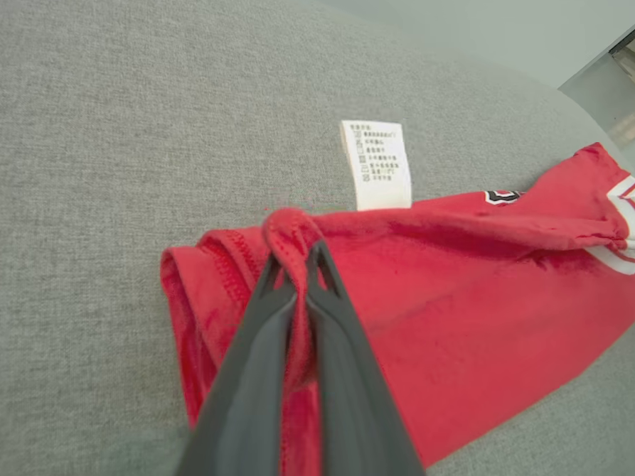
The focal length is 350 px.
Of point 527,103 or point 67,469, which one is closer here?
point 67,469

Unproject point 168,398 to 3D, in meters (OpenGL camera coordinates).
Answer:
(-0.053, -0.058, -0.120)

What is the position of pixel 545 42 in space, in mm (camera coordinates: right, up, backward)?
(545, 469, -836)

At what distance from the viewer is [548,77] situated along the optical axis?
95.2 centimetres

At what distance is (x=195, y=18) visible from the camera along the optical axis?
218mm

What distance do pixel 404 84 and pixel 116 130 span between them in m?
0.239

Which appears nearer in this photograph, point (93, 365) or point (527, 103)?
point (93, 365)

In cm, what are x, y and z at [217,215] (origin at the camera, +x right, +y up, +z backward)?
(-4.6, 1.0, -15.8)

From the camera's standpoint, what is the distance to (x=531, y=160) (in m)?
0.339

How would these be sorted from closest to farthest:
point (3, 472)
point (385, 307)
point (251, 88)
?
point (3, 472)
point (385, 307)
point (251, 88)

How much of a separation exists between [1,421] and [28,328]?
28 mm

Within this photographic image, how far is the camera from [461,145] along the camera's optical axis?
0.945 feet

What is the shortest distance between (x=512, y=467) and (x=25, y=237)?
0.812ft

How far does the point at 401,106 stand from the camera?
0.901ft

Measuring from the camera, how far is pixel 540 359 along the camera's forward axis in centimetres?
22.1

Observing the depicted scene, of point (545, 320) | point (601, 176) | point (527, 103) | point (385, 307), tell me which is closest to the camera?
point (385, 307)

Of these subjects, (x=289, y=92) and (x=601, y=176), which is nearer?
(x=289, y=92)

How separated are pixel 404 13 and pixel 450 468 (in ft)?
2.516

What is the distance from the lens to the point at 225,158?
0.570 ft

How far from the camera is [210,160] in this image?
0.554 feet

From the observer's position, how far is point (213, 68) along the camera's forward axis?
0.200 m

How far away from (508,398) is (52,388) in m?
0.215

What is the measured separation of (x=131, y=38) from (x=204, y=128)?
73 mm
